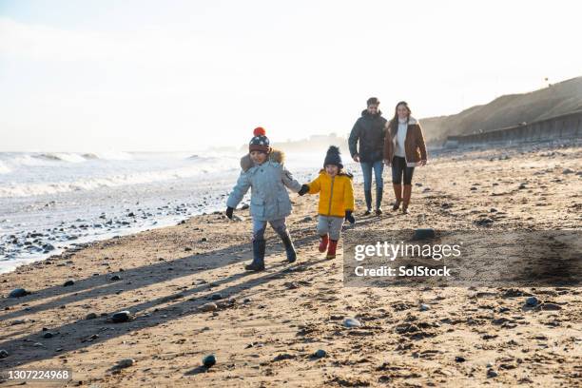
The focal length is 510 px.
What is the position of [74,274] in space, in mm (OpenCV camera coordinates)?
(-3157, 1173, 7422)

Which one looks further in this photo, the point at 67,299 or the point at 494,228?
the point at 494,228

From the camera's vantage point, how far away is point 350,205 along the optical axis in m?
7.43

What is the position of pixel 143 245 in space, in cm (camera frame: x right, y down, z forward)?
(-273, 96, 940)

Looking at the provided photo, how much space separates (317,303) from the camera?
5094 mm

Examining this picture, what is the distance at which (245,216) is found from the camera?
12320mm

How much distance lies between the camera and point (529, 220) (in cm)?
802

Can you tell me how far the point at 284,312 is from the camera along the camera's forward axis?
489 cm

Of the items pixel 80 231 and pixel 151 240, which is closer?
pixel 151 240

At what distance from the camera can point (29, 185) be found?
2586 cm

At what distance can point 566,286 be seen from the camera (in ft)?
15.8

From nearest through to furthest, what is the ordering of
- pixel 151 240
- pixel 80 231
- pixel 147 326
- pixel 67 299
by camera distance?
1. pixel 147 326
2. pixel 67 299
3. pixel 151 240
4. pixel 80 231

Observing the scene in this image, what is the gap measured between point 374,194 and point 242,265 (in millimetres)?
7599

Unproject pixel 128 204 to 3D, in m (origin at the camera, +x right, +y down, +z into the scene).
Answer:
(-5.71, 0.39, 17.91)

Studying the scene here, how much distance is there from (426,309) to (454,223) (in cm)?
432

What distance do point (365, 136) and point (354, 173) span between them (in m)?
16.2

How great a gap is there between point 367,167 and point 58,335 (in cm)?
766

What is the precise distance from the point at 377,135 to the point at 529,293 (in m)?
6.57

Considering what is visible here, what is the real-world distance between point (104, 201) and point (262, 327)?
55.6ft

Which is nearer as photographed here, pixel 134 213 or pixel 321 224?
pixel 321 224

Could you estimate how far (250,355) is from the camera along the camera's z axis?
3.88 metres

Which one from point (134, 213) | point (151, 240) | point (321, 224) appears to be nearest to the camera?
point (321, 224)

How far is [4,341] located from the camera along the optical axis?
4.69 meters
